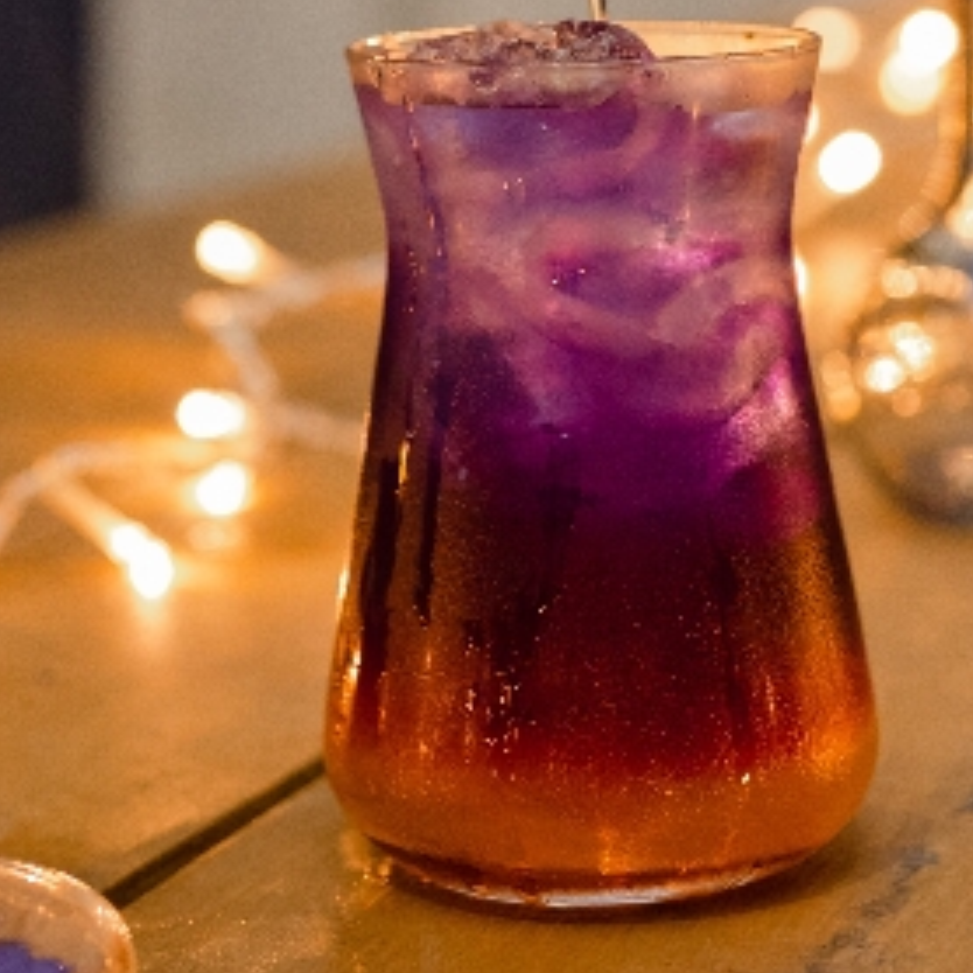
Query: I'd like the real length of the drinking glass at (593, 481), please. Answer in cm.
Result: I'd guess 12.8 centimetres.
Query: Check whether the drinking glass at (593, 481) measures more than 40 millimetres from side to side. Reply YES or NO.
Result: YES
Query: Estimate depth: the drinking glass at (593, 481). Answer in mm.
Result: Approximately 630 millimetres.
